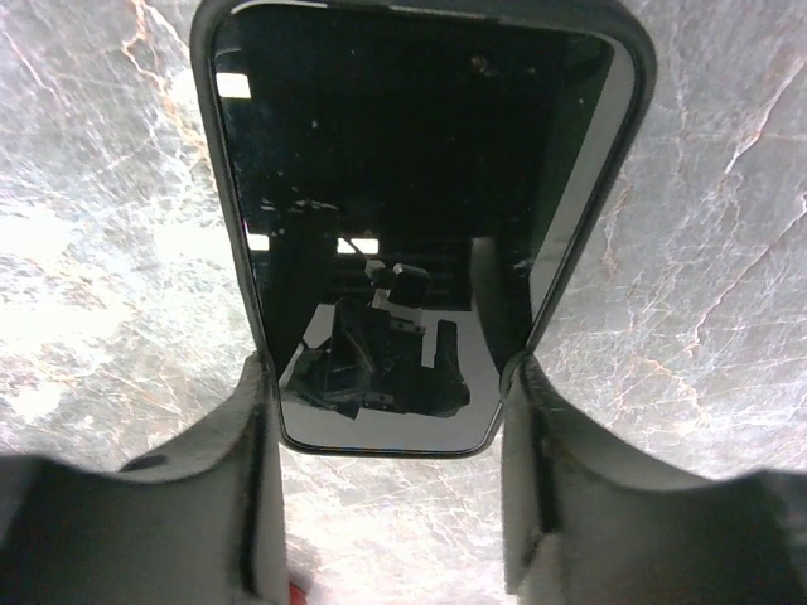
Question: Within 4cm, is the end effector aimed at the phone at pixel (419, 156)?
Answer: no

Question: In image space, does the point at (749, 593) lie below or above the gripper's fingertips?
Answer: below

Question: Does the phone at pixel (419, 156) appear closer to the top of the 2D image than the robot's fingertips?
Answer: yes

